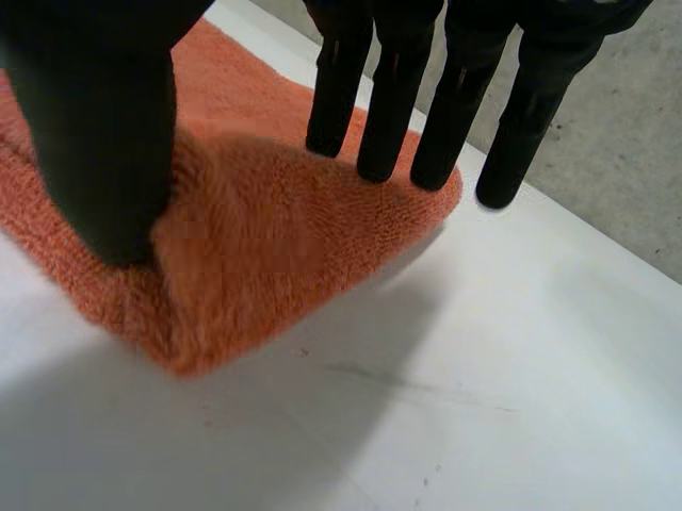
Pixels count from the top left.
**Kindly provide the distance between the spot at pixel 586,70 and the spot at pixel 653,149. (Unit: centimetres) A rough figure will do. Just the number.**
12

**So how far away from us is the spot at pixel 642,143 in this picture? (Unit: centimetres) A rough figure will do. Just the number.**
49

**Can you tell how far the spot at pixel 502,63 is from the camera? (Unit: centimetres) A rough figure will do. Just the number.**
54

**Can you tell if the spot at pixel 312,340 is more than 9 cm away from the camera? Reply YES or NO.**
YES

